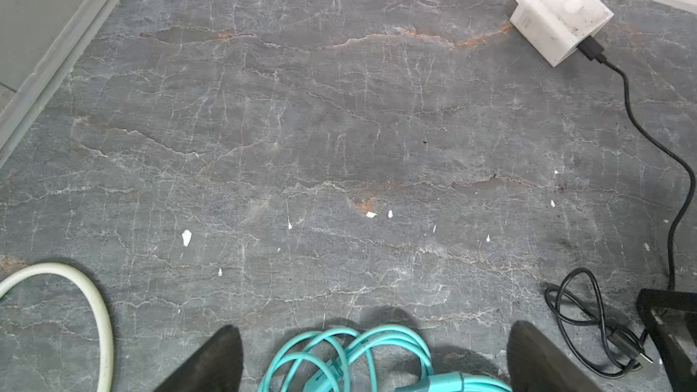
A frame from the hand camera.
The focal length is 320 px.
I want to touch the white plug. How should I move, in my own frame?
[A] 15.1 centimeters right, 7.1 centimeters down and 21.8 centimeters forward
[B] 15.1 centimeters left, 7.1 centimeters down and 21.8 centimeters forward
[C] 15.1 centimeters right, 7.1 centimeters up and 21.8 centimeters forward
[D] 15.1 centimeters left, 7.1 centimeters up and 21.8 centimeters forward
C
